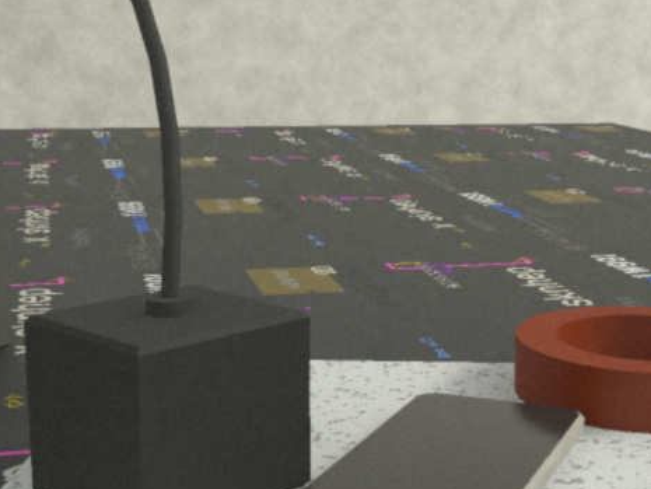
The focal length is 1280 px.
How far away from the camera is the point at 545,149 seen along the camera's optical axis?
143.3 cm

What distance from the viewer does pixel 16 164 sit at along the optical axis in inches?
49.81

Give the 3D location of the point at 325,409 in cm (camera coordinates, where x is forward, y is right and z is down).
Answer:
(50.6, 0.0, 6.5)

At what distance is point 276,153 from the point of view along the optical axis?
1.373 meters

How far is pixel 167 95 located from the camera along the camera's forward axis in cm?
41.4

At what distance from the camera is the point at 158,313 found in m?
0.405

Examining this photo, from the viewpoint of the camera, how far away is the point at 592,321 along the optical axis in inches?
21.84

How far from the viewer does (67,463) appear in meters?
0.403

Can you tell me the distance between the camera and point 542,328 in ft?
1.753

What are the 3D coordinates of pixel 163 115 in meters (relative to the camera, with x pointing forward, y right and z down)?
(0.413, -0.051, -0.041)

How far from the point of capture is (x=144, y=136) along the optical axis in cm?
153.1

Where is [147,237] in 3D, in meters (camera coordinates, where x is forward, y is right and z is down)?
(0.882, -0.120, -0.005)

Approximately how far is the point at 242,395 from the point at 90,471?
51mm
